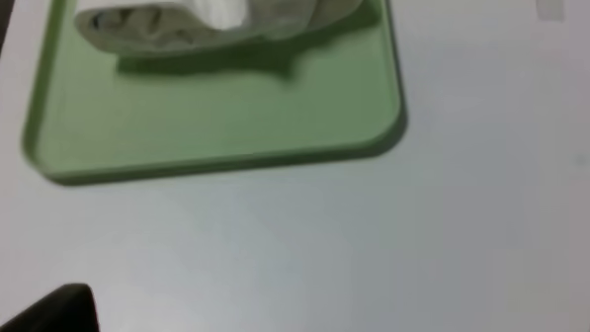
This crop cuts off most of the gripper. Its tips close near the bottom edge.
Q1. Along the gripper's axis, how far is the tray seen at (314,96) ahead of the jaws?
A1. About 312 mm.

